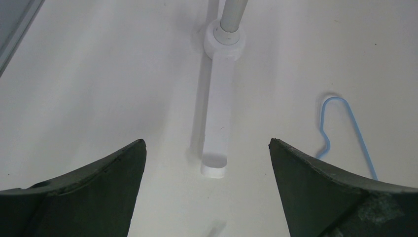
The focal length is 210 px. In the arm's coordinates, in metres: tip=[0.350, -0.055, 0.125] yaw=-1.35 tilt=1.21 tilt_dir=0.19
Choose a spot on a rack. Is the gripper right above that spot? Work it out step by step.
Rack: at (219, 99)
Spot straight below the gripper: (203, 162)
Error right in the picture ≈ 0.020 m
Error up in the picture ≈ 0.077 m
Picture right, in the arm's axes = (cos(yaw), sin(yaw)) = (cos(-1.35), sin(-1.35)) = (0.219, -0.976)
Picture up, in the arm's axes = (-sin(yaw), cos(yaw)) = (0.976, 0.219)
Move = error right × picture right + error up × picture up = 0.020 × (0.219, -0.976) + 0.077 × (0.976, 0.219) = (0.080, -0.003) m
Target = tip + move = (0.350, -0.055) + (0.080, -0.003) = (0.430, -0.058) m
Length of the move = √(0.080² + (-0.003)²) = 0.080 m
Lined up (within 0.02 m)? 0.080 ≥ 0.02, so no
